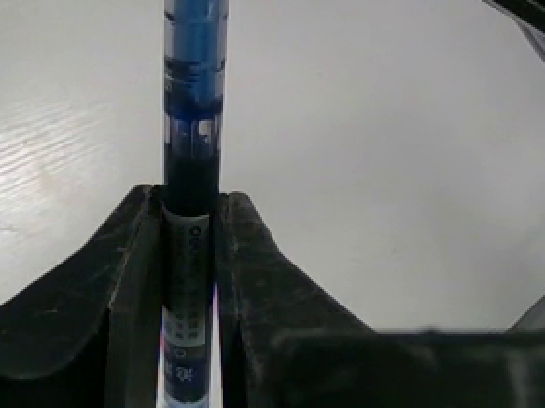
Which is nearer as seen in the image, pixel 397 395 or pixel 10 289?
pixel 397 395

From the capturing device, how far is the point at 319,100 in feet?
1.919

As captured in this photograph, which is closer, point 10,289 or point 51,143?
point 10,289

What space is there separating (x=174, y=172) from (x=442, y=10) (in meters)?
0.644

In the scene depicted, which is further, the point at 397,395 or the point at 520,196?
the point at 520,196

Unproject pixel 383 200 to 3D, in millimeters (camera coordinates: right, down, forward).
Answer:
(82, -4, 580)

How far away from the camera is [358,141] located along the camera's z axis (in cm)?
59.0

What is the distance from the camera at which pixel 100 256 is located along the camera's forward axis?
0.105m

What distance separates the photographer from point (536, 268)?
641 mm

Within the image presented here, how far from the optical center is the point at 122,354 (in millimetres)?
85

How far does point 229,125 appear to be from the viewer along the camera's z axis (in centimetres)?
52.8

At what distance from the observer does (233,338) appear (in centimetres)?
7.9

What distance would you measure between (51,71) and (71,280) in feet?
1.316

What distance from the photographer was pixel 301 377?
3.6cm

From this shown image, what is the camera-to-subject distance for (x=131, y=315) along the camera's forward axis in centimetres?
9.2

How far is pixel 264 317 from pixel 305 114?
493 millimetres

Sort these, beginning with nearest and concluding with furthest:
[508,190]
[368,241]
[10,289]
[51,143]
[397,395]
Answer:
[397,395]
[10,289]
[51,143]
[368,241]
[508,190]

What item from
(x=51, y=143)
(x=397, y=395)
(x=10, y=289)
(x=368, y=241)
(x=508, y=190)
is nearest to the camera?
(x=397, y=395)

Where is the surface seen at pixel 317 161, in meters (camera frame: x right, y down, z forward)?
(0.032, -0.032, 0.560)

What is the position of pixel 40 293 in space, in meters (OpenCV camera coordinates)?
(-0.028, 0.011, 0.092)

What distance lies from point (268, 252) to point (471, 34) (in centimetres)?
67.2

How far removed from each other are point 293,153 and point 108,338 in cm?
47.4

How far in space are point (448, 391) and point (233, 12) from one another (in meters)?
0.562
